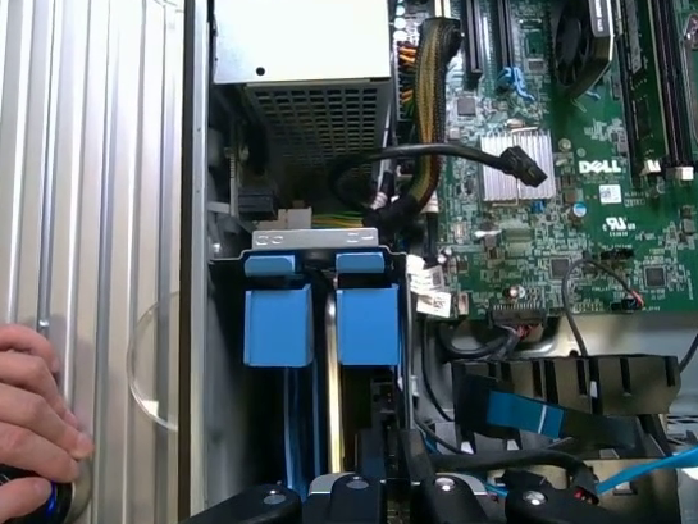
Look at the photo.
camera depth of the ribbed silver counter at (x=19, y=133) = 35.7 centimeters
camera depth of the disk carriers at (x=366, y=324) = 17.3 centimeters
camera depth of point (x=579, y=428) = 13.9 centimeters
